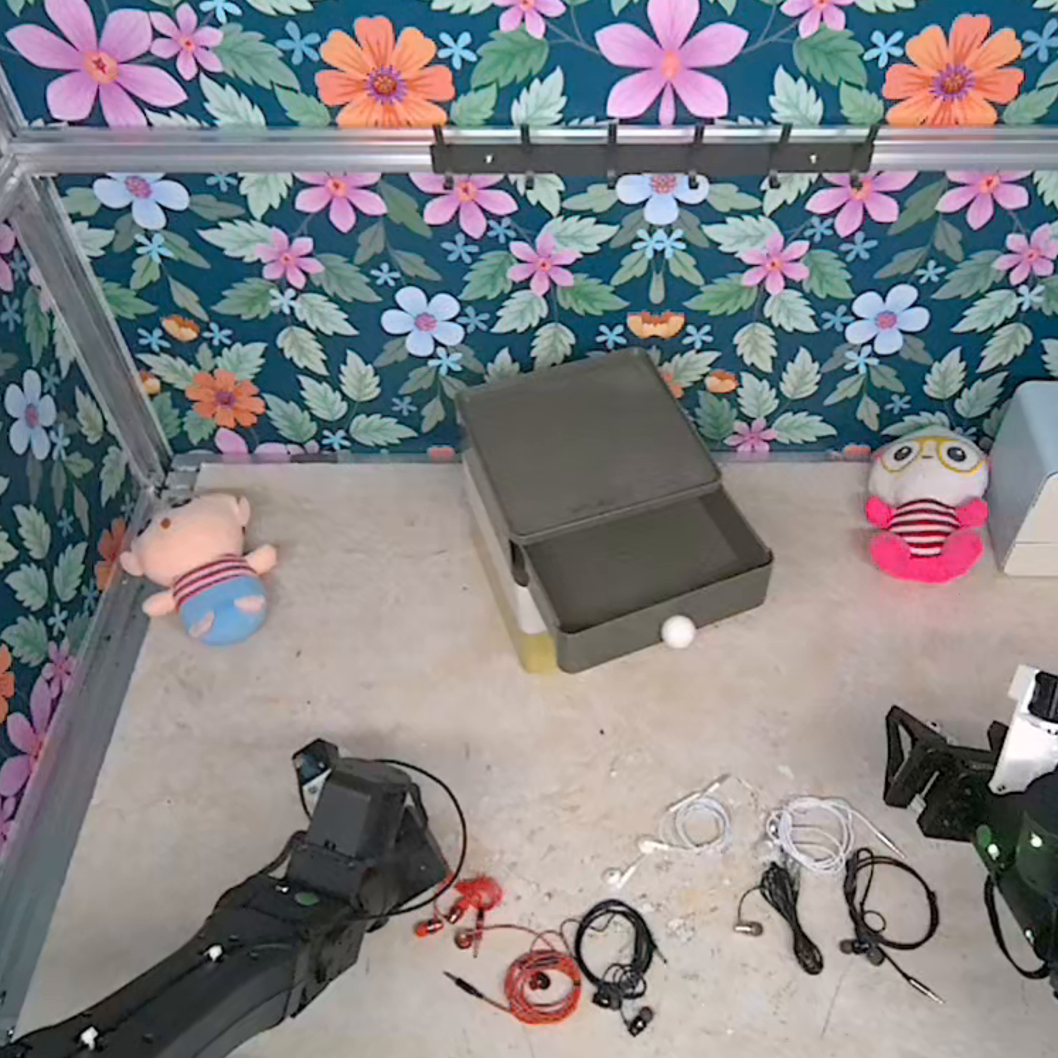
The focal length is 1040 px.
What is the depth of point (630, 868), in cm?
90.9
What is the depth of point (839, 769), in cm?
97.7
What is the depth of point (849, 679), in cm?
103.9
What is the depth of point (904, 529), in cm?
110.2
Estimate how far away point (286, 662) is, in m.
1.05
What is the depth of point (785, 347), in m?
1.15
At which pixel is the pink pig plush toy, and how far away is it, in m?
(191, 544), 1.057 m
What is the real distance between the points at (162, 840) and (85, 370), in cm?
52.3
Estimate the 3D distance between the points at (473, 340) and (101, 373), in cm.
40.7
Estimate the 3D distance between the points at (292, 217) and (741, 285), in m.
0.46
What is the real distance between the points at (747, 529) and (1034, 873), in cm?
37.2
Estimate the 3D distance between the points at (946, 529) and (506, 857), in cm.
56.1
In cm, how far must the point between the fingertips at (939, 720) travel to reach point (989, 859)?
14.3
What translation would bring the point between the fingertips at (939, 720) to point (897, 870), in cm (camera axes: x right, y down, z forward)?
-1.0, 14.5, 8.3
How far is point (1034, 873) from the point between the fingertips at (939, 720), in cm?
20.1
